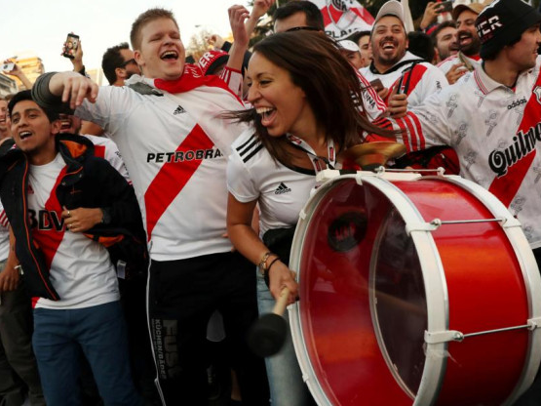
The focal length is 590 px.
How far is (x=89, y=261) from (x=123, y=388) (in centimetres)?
76

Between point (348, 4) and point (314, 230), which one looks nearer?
point (314, 230)

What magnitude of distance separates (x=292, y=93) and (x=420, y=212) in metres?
0.88

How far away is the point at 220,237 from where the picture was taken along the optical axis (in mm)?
2916

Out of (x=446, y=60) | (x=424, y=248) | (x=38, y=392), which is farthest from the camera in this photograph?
(x=446, y=60)

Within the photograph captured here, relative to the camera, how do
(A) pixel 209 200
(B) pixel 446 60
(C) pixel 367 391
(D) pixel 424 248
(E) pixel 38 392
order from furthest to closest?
(B) pixel 446 60, (E) pixel 38 392, (A) pixel 209 200, (C) pixel 367 391, (D) pixel 424 248

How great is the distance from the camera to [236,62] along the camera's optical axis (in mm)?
3315

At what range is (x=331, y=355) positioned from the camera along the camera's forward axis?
96.4 inches

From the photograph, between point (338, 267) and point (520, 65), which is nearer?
point (338, 267)

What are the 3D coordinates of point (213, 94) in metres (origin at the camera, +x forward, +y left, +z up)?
(3.07, 0.29, 0.57)

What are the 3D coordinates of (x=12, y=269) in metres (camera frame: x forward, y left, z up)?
(4.01, 1.79, -0.46)

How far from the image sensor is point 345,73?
8.42 ft

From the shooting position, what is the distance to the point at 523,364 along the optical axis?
1865mm

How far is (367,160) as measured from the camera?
7.24 feet

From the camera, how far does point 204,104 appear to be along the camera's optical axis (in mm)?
3017

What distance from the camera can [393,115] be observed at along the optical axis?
2.96 meters

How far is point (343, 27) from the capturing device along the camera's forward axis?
648 centimetres

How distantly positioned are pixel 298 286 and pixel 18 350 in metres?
2.66

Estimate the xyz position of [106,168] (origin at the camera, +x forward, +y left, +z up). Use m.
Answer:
(3.51, 0.99, 0.21)

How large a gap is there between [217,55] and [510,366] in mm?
2695

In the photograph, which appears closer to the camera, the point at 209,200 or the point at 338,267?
the point at 338,267

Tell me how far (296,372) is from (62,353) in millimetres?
1517

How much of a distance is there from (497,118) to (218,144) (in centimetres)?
137
